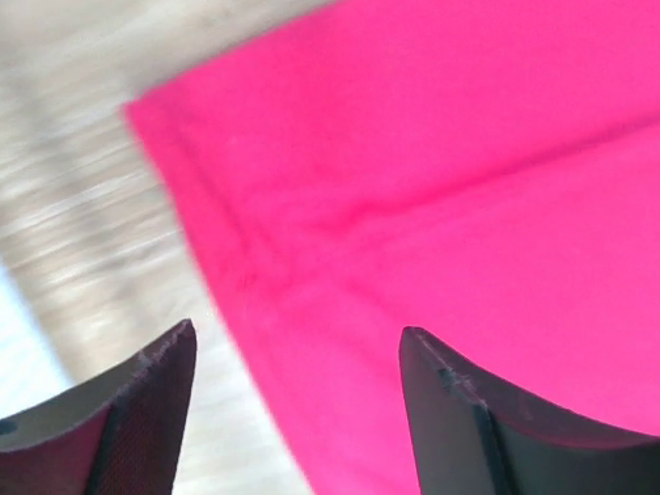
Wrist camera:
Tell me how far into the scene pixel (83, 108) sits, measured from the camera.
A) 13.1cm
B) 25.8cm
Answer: B
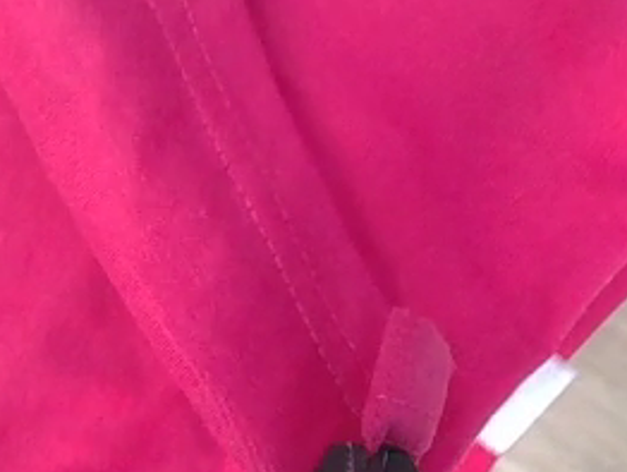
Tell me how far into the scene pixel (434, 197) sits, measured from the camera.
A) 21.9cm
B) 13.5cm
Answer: A
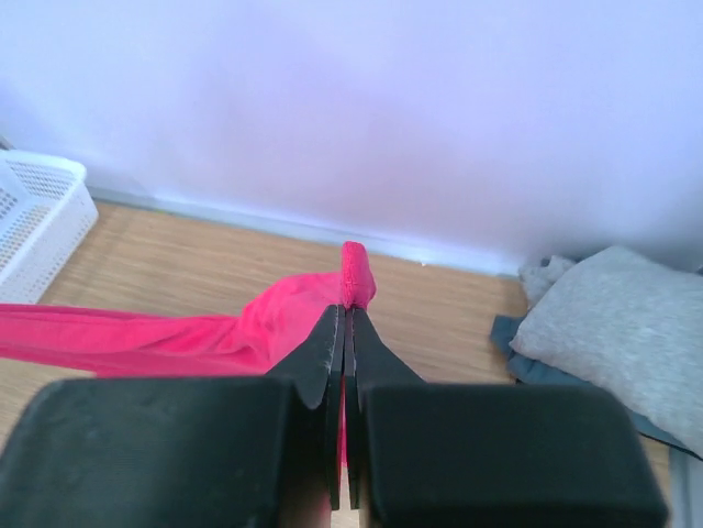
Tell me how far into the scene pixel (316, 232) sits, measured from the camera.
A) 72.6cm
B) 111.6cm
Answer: A
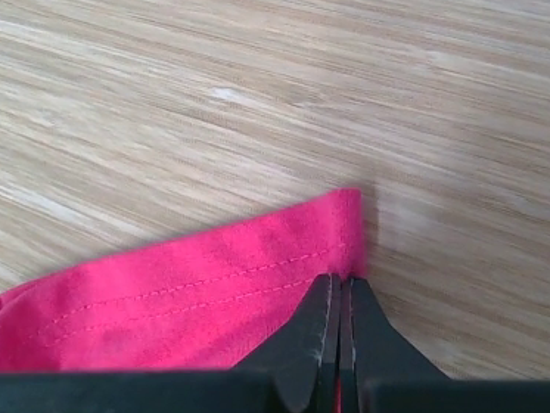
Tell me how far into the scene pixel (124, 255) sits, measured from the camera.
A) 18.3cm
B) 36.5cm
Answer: A
